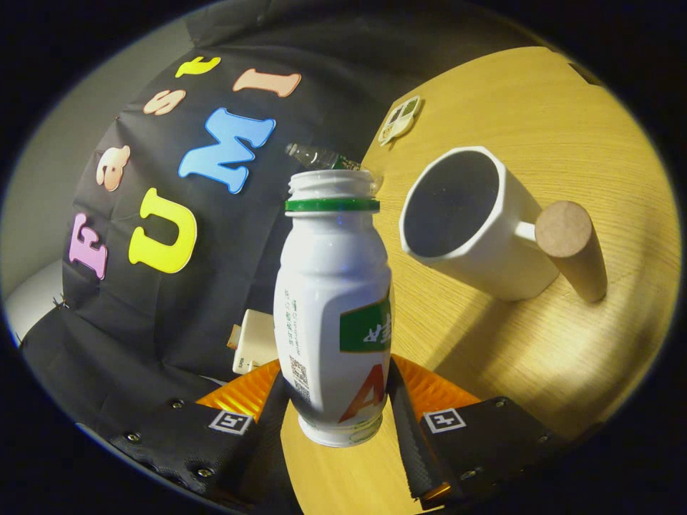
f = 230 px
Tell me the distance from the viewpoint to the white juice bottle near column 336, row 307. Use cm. That's 8.2 cm.
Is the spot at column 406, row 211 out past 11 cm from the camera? Yes.
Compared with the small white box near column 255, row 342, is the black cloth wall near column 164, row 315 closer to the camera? No.
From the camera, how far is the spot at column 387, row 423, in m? It's 0.176 m away.
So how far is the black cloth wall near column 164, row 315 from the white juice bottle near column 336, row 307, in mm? Just about 947 mm.
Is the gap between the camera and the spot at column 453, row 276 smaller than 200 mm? Yes.
